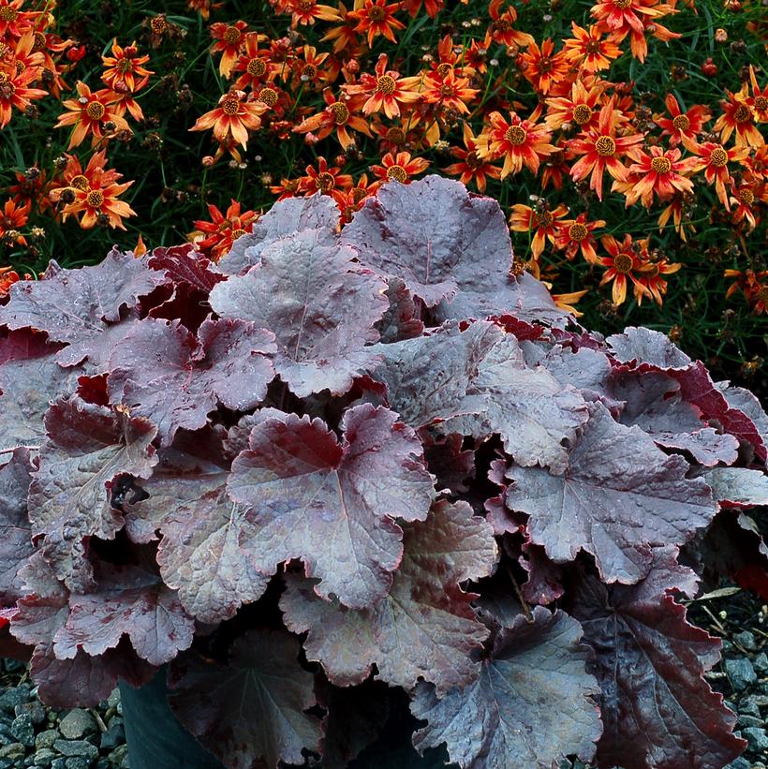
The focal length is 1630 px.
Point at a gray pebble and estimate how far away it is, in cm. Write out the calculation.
Pixel: (77, 748)
Opposite edges: (53, 745), (97, 752)
Apparent span = sqrt((97 - 53)^2 + (752 - 745)^2) = 45 px
Physical span ≈ 2.6 cm
Depth = focal length * physical span / apparent span = 1630 * 2.6 / 45 = 94.2 cm
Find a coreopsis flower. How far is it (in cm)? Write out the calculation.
Pixel: (603, 151)
Opposite edges: (589, 185), (614, 96)
Apparent span = sqrt((614 - 589)^2 + (185 - 96)^2) = 92 px
Physical span ≈ 5.4 cm
Depth = focal length * physical span / apparent span = 1630 * 5.4 / 92 = 95.7 cm
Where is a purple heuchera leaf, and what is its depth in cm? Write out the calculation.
Pixel: (407, 611)
Opposite edges: (323, 665), (495, 551)
Apparent span = sqrt((495 - 323)^2 + (665 - 551)^2) = 206 px
Physical span ≈ 8.6 cm
Depth = focal length * physical span / apparent span = 1630 * 8.6 / 206 = 68.0 cm
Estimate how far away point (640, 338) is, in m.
0.806
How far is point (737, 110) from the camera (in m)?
0.989
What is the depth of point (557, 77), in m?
0.982
